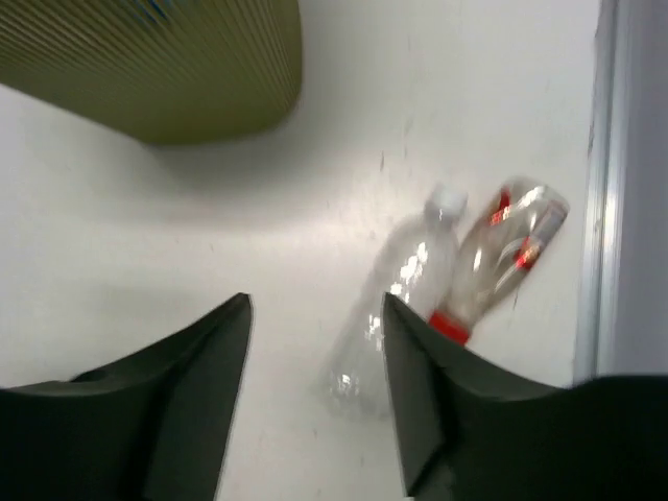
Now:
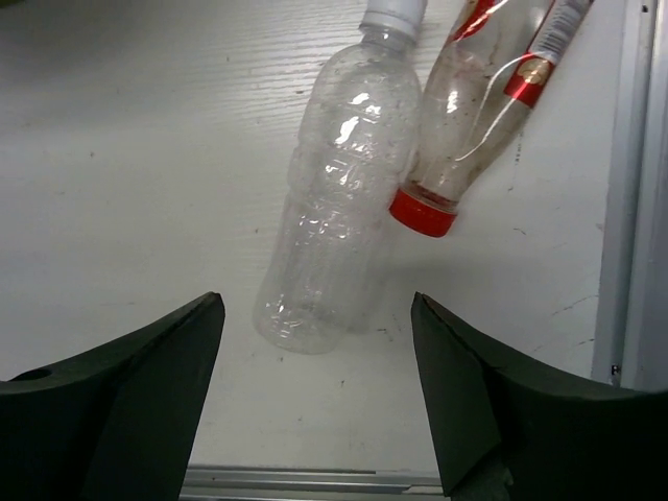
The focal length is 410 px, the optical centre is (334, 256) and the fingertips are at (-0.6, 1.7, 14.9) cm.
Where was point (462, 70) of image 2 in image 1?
[486, 243]
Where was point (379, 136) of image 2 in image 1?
[425, 272]
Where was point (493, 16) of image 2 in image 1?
[507, 215]
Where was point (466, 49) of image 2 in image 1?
[489, 231]
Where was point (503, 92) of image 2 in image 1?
[511, 258]
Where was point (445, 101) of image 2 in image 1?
[472, 259]
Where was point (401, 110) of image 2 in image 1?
[442, 259]
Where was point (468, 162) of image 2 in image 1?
[483, 300]
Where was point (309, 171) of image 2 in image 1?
[375, 286]
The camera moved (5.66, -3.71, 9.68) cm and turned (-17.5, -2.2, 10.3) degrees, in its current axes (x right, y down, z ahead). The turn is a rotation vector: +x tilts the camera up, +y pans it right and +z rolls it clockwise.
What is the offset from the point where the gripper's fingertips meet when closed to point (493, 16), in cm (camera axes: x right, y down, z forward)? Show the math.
In image 1: (507, 215)
Lens distortion: small
Without the rotation = (507, 215) rotated by (17.5, 2.2, -10.3) degrees = (520, 42)
Parallax in x = 520 - 493 = 27 px
Pixels from centre = 520 - 334 = 186 px
Depth = (focal length * move right - pixels from centre * move ahead) / parallax = (410 * 5.66 - 186 * 9.68) / 27 = (2320.6 - 1800.48) / 27 = 520.12 / 27 = 19.3 cm
Right of the camera ≈ 7.6 cm
Down from the camera ≈ -11.5 cm
From the fingertips = (right, down, depth) - fingertips = (7.6, -11.5, 19.3) - (-0.6, 1.7, 14.9) = (8.2, -13.2, 4.4) cm
Between the fingers? no
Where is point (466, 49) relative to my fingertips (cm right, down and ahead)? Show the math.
In image 1: (489, 231)
Lens distortion: small
Without the rotation = (489, 231) rotated by (17.5, 2.2, -10.3) degrees = (501, 65)
Parallax in x = 501 - 466 = 35 px
Pixels from centre = 501 - 334 = 167 px
Depth = (focal length * move right - pixels from centre * move ahead) / parallax = (410 * 5.66 - 167 * 9.68) / 35 = (2320.6 - 1616.56) / 35 = 704.04 / 35 = 20.1 cm
Right of the camera = (x - centre x) * depth / focal length = (466 - 334) * 20.1 / 410 = 6.5 cm
Down from the camera = (y - centre y) * depth / focal length = (49 - 256) * 20.1 / 410 = -10.1 cm
From the fingertips = (right, down, depth) - fingertips = (6.5, -10.1, 20.1) - (-0.6, 1.7, 14.9) = (7.1, -11.8, 5.2) cm
Between the fingers? no
